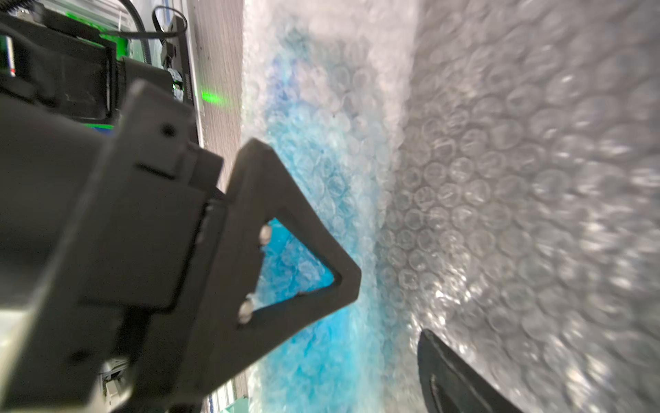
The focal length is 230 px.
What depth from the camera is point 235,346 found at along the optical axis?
0.069 m

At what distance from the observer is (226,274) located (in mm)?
64

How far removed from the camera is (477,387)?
6.5 cm

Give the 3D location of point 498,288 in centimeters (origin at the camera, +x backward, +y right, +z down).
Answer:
(-9.3, 7.2, 3.0)

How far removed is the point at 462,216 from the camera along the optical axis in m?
0.100

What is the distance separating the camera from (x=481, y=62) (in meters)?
0.092

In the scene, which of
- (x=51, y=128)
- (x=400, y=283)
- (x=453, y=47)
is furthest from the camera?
(x=400, y=283)

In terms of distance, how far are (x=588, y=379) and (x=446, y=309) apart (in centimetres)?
4.4

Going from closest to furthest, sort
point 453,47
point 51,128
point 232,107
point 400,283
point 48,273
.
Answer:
point 48,273 < point 51,128 < point 453,47 < point 400,283 < point 232,107

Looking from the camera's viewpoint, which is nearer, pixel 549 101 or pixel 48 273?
pixel 48 273

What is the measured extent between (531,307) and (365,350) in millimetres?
83

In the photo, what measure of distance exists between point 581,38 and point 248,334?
0.450 ft

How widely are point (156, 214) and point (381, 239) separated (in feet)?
0.341

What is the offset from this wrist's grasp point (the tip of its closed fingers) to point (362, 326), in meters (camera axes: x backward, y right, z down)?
(-0.040, 0.025, 0.014)

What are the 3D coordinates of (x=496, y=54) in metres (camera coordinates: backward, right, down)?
(-0.088, 0.068, -0.055)

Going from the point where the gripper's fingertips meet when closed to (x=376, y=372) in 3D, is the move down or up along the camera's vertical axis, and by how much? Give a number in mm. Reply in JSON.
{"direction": "down", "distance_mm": 37}

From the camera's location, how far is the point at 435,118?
0.105 meters

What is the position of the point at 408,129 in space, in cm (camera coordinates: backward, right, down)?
(-11.3, 4.4, -3.6)

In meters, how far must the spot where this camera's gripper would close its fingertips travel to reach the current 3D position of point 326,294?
0.017

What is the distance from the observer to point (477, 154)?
0.095 meters

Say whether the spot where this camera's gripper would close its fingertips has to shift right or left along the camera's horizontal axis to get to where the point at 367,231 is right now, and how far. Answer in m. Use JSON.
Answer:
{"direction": "right", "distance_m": 0.027}

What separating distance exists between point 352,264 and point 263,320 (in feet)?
0.169

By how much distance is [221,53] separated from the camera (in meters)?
0.248

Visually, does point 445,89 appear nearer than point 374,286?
Yes

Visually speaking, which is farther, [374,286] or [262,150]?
[374,286]

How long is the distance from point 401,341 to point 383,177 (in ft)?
0.269

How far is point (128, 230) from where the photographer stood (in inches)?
1.98
